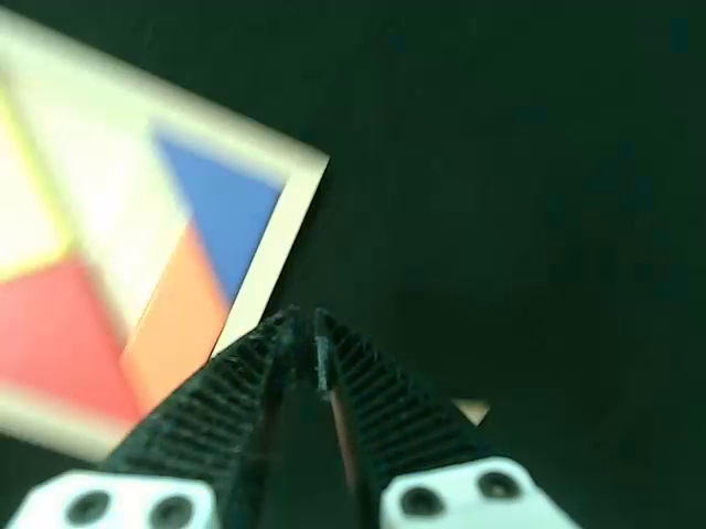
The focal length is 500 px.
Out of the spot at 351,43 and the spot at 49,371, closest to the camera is the spot at 49,371.
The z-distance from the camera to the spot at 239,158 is one hundred seventy-two millimetres.
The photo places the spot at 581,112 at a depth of two hundred millimetres.
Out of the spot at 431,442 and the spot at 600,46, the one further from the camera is the spot at 600,46.
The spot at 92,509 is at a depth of seventy-three millimetres.
